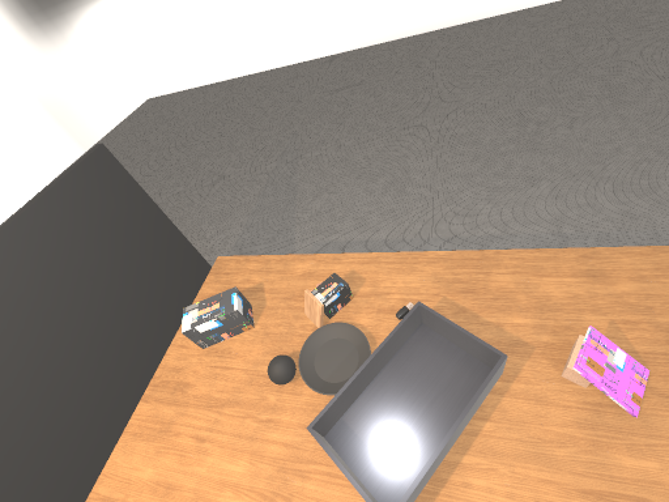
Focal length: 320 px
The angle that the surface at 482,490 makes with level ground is 0°.
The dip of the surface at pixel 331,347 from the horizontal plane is 1°.
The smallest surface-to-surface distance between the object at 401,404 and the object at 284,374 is 110 mm.
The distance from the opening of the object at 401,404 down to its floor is 68 mm.
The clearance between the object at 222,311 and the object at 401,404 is 291 mm.
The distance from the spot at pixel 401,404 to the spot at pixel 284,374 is 223 mm.
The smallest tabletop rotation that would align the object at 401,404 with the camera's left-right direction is 44°.
